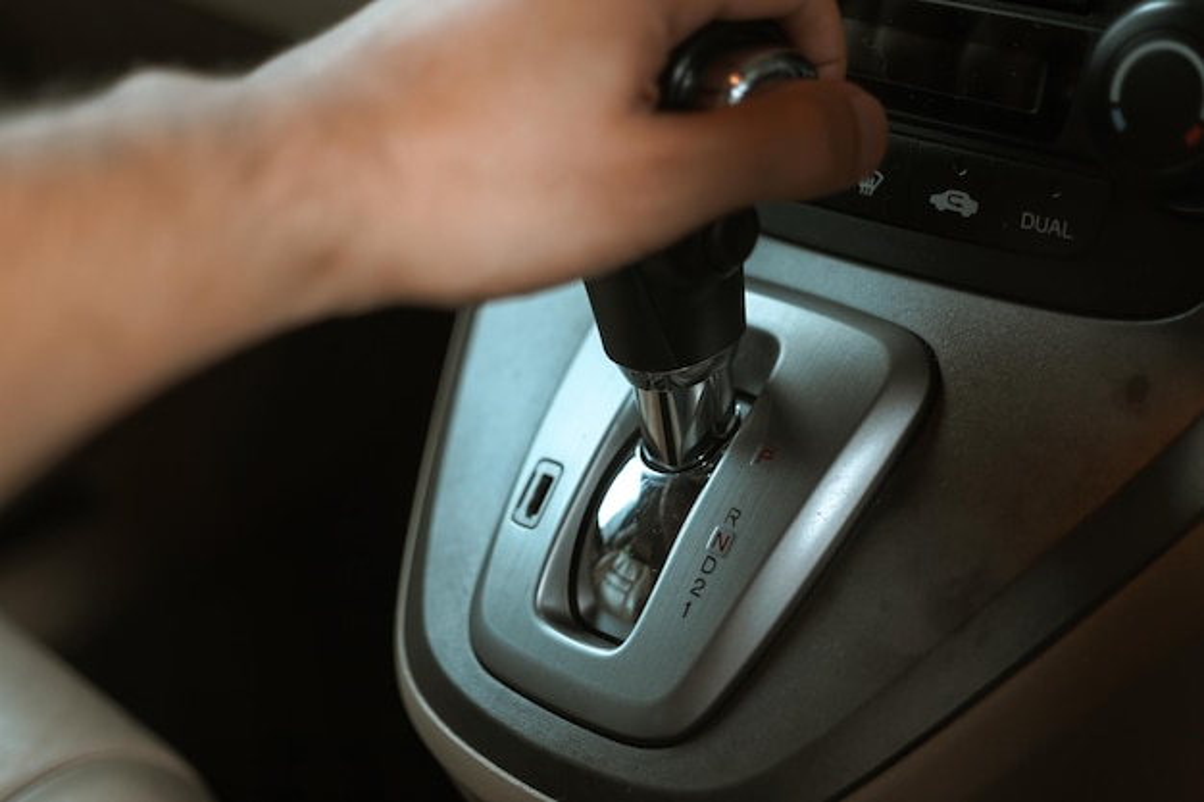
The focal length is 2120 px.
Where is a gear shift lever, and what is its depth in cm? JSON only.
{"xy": [674, 347], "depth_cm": 57.7}
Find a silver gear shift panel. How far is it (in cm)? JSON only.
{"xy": [722, 535], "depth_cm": 63.0}
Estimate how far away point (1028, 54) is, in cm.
58.9
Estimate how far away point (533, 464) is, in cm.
70.0
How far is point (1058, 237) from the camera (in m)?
0.608
